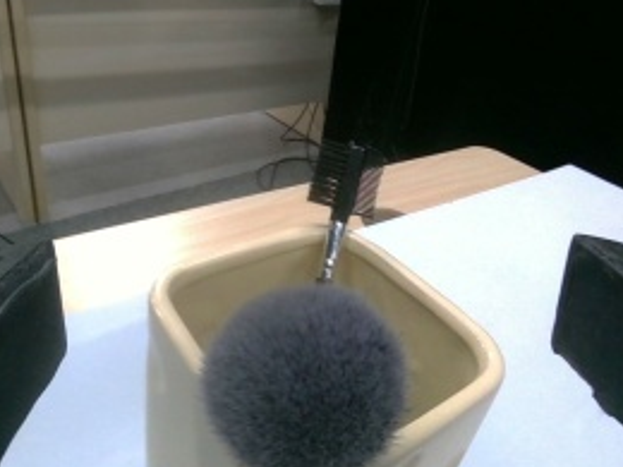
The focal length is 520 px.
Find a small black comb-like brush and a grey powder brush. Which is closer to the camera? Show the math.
Small black comb-like brush: pixel (343, 180), depth: about 17.7 cm
Grey powder brush: pixel (305, 386), depth: about 7.6 cm
Depths: 7.6 < 17.7
Closer to the camera: grey powder brush
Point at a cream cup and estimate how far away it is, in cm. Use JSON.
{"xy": [449, 413], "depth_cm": 12.2}
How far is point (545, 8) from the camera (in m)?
1.03
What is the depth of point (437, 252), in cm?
37.7
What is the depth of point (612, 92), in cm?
93.9
